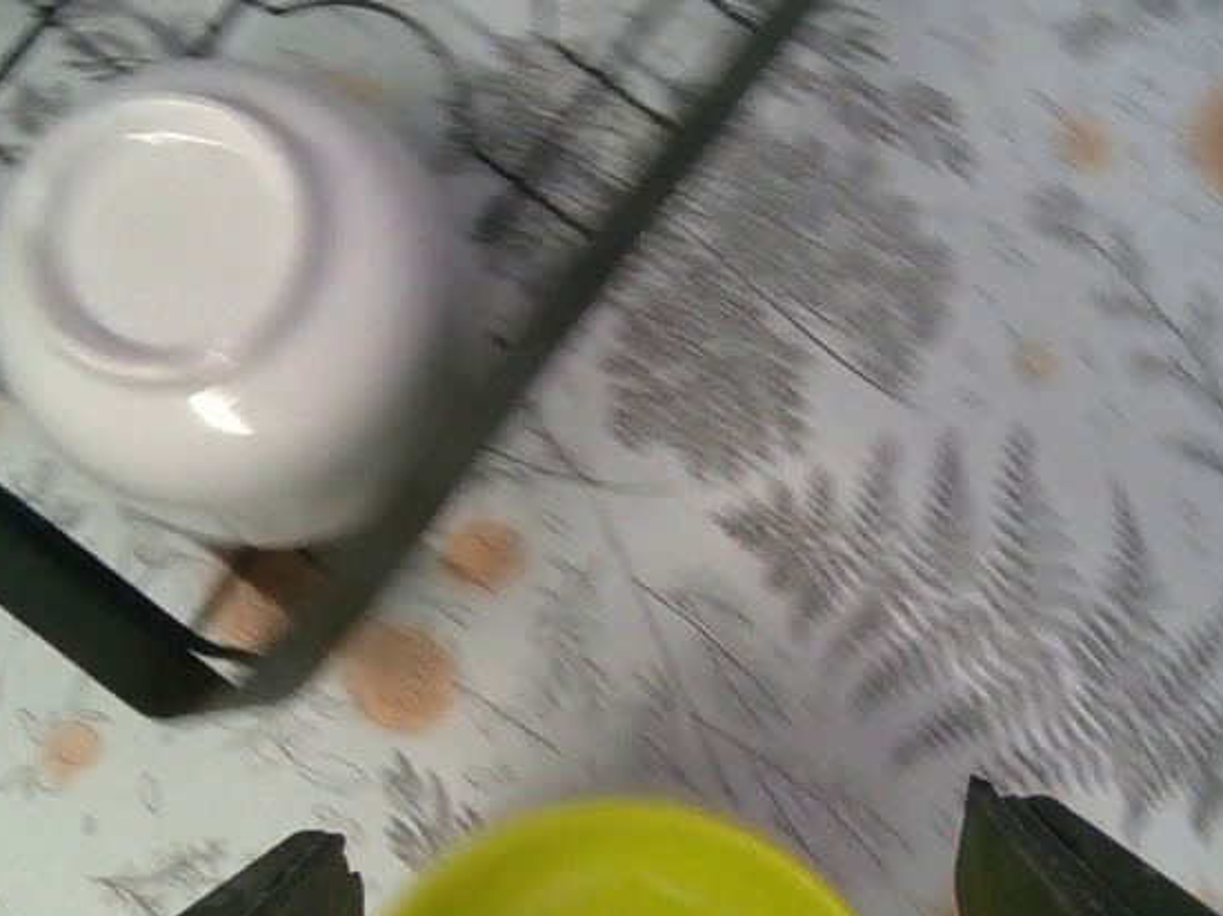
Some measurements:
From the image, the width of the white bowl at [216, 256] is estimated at 4 inches.
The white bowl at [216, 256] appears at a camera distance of 7 inches.
